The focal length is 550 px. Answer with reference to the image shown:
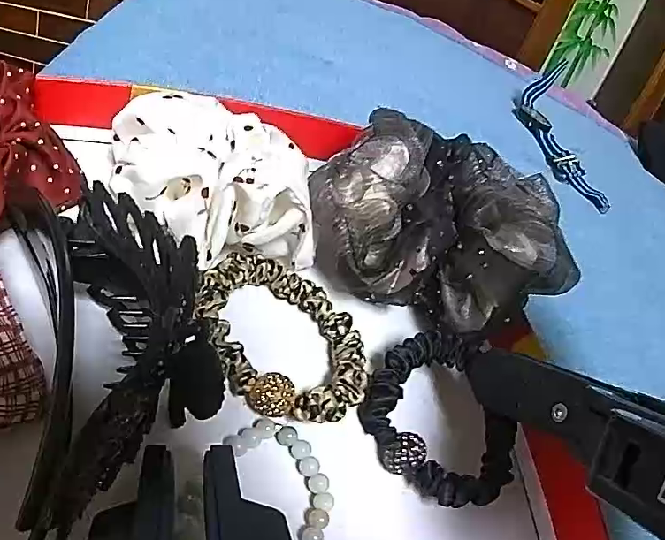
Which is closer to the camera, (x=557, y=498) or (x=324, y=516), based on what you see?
(x=324, y=516)

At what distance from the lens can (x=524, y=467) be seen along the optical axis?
189 millimetres

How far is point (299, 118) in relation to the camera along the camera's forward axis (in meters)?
0.24

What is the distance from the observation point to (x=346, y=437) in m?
0.17

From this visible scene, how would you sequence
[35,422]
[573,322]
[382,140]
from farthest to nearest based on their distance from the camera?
[573,322] > [382,140] > [35,422]

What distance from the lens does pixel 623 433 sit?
0.10 meters

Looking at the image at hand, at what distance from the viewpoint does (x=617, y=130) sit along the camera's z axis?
0.73 meters

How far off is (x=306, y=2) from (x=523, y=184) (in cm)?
40.8

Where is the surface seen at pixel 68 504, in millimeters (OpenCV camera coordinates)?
(-57, 53, 103)

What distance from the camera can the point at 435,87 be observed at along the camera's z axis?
470 millimetres

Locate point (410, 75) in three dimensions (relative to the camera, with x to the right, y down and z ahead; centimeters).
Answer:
(7.6, -17.2, 46.3)

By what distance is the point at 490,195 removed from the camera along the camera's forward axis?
19.9 centimetres

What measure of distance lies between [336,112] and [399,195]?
17.1 cm

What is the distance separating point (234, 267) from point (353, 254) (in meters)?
0.04

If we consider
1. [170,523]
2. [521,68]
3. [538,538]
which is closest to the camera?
[170,523]

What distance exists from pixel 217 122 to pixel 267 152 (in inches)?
0.88

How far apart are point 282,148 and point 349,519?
0.447ft

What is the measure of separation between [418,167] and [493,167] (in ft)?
0.11

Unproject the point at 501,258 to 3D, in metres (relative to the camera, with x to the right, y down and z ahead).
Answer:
(0.060, -0.005, 0.184)

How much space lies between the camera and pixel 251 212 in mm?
166

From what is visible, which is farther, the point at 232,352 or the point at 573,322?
the point at 573,322

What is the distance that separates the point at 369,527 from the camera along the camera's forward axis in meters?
0.15

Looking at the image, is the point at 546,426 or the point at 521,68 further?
the point at 521,68
